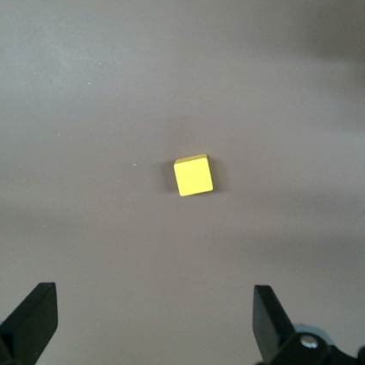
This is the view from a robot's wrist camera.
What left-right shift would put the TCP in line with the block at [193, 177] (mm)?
Centering the tool tip on the block at [193, 177] calls for a sideways translation of 33 millimeters to the right.
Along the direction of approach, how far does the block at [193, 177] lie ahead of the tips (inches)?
Along the gripper's pointing direction, the block at [193, 177] lies ahead of the fingertips by 12.7 inches.
